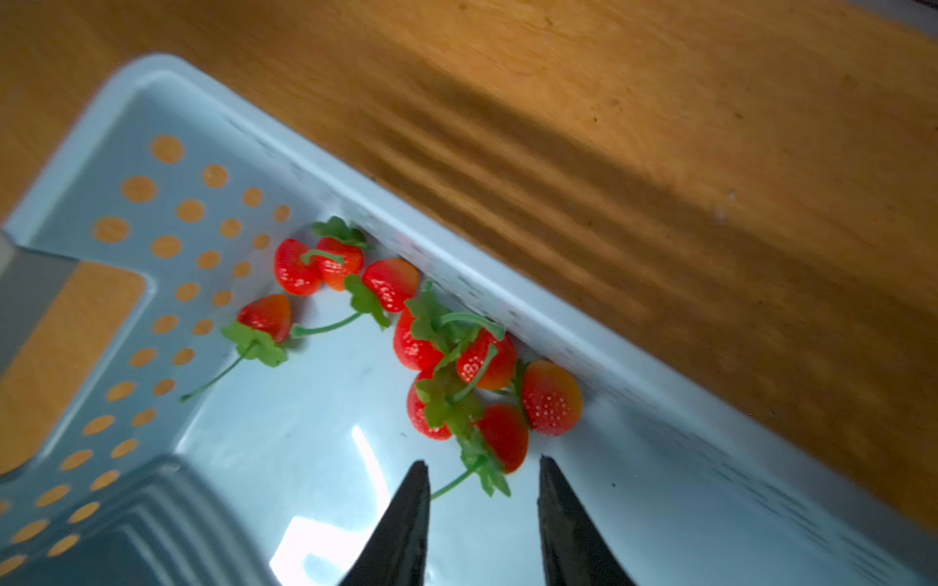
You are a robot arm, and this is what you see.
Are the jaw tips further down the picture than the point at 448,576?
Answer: no
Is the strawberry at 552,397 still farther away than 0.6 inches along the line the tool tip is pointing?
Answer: yes
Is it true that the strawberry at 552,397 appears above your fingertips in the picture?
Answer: yes
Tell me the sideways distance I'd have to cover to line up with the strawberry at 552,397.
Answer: right 1.2 inches
